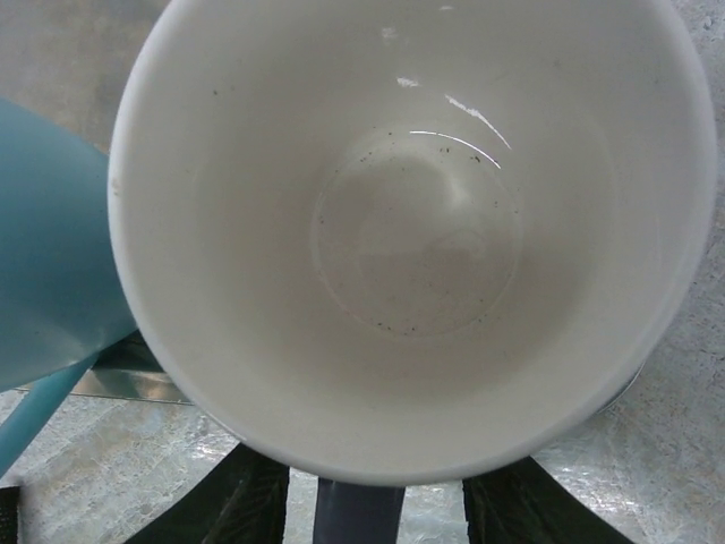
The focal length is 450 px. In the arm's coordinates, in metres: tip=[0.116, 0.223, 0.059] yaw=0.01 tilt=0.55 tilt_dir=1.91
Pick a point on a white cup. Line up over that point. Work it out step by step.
White cup: pixel (409, 226)
Going straight down, the gripper lands at: (376, 434)
Offset right in the image ≈ 0.003 m
Offset up in the image ≈ 0.052 m
Image right, in the arm's axes = (cos(yaw), sin(yaw)) = (cos(0.01), sin(0.01)) = (1.000, 0.010)
Image up, in the arm's axes = (-sin(yaw), cos(yaw)) = (-0.010, 1.000)
Move = offset right × image right + offset up × image up = 0.003 × (1.000, 0.010) + 0.052 × (-0.010, 1.000) = (0.002, 0.052) m
Target = tip + move = (0.116, 0.223) + (0.002, 0.052) = (0.118, 0.275) m
Length of the move = √(0.002² + 0.052²) = 0.052 m
Lined up to begin with (within 0.02 m)? 0.052 ≥ 0.02, so no
